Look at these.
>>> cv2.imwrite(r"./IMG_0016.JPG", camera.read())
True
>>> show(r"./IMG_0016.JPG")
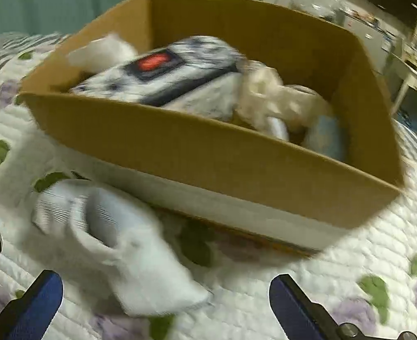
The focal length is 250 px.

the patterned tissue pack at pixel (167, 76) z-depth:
15.2 centimetres
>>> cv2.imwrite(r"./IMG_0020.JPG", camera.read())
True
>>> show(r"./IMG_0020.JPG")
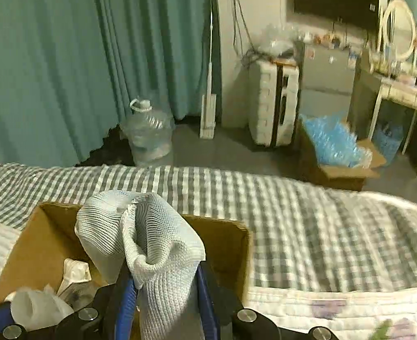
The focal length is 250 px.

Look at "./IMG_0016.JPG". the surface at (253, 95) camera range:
22.1 centimetres
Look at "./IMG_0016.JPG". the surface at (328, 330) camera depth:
6.5 centimetres
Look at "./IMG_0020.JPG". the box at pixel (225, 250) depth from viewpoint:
23.0 centimetres
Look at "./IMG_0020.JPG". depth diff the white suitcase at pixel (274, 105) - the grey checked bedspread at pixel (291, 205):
120.5 centimetres
